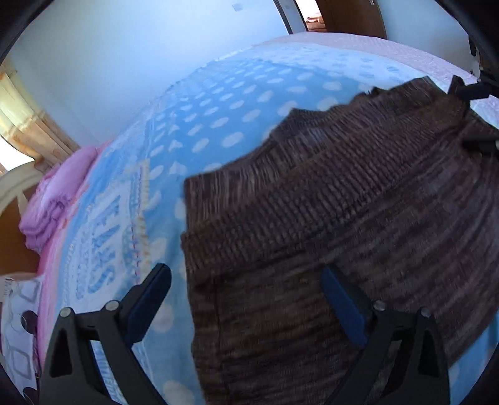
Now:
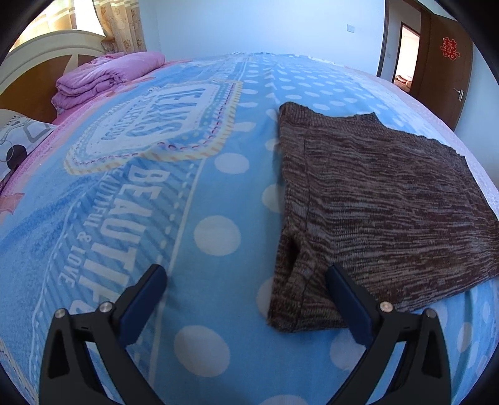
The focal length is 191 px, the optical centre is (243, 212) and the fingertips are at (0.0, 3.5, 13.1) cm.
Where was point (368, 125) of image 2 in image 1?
[291, 135]
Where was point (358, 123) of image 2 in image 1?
[278, 145]
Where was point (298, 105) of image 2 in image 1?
[197, 178]
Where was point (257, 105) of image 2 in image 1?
[161, 197]
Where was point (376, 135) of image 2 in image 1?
[303, 153]
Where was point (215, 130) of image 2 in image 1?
[137, 269]
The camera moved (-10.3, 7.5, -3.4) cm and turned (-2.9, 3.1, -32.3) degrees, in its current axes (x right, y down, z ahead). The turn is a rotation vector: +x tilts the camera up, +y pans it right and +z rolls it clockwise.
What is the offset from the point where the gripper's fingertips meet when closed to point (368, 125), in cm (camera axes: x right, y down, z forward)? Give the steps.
Same point in image 1: (291, 135)
Lens distortion: too large to triangulate
Estimated depth: about 20.1 cm
Right of the camera: about 17.3 cm
Down from the camera: about -12.0 cm
From the fingertips = (right, down, depth) - fingertips = (17.3, -12.0, 20.1) - (0.0, 3.5, 13.1) = (17.3, -15.5, 7.0) cm
Between the fingers? no
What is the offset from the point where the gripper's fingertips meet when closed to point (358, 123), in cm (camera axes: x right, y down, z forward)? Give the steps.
Same point in image 1: (278, 145)
Lens distortion: too large to triangulate
Estimated depth: about 20.6 cm
Right of the camera: about 15.7 cm
Down from the camera: about -12.1 cm
From the fingertips = (right, down, depth) - fingertips = (15.7, -12.1, 20.6) - (0.0, 3.5, 13.1) = (15.7, -15.6, 7.5) cm
Between the fingers? no
